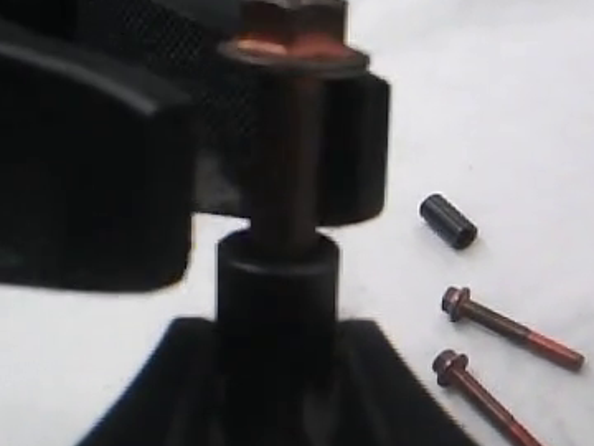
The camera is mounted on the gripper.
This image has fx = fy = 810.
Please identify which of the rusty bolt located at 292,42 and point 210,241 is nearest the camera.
rusty bolt located at 292,42

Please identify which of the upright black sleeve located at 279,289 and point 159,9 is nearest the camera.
upright black sleeve located at 279,289

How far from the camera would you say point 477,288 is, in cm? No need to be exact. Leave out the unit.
46

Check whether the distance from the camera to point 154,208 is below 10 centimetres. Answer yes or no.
Yes

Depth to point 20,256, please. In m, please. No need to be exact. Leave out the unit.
0.10

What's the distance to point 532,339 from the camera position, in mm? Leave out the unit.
416

